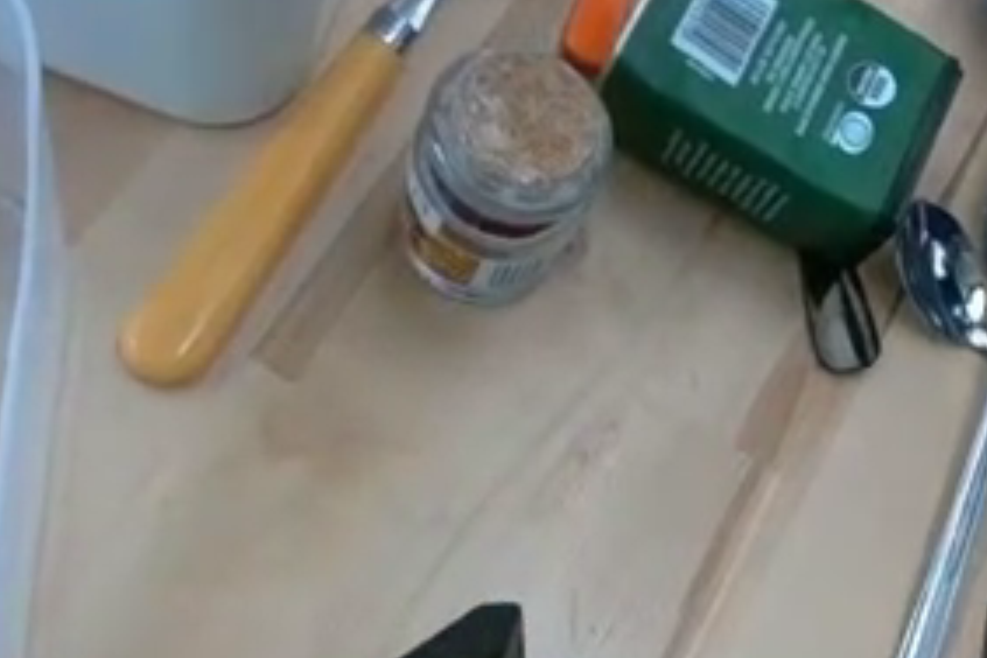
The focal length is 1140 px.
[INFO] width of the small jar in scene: 38 millimeters
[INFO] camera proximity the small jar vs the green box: the small jar
